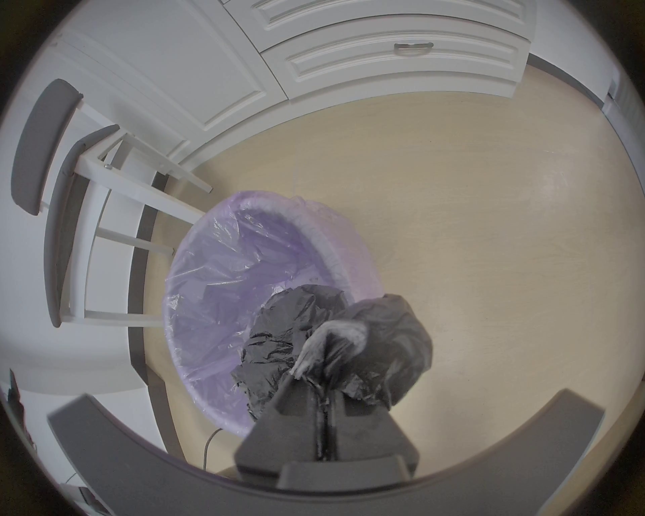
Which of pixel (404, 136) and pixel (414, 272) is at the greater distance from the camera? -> Pixel (404, 136)
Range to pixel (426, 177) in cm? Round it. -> Around 33 cm
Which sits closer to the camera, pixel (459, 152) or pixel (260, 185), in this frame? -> Pixel (459, 152)
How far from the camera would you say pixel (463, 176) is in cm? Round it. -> Around 30 cm
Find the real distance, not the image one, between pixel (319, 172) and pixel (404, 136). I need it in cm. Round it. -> Around 24 cm
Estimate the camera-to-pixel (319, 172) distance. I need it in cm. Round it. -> Around 43 cm
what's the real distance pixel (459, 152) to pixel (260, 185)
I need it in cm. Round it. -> Around 56 cm
